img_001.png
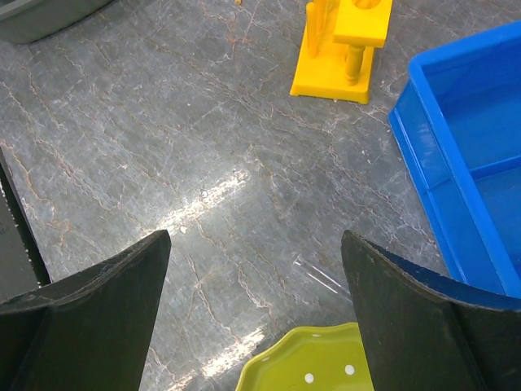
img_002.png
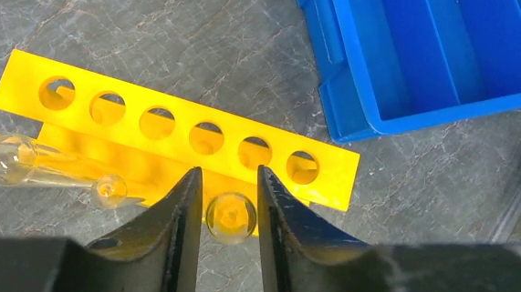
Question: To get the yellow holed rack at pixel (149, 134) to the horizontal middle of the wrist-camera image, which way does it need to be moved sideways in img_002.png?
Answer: right

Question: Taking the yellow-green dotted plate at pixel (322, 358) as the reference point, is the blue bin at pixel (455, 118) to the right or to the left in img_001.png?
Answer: right

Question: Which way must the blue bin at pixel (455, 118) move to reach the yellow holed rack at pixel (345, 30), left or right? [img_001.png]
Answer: left

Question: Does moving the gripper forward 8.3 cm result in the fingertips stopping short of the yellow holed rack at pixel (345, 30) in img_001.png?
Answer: Yes.

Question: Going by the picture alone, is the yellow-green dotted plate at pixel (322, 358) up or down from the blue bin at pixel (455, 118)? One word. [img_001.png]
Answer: down

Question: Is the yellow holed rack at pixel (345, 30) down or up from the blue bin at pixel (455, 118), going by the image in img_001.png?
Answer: up

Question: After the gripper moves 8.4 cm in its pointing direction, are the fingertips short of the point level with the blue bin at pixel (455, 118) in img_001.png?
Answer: Yes.

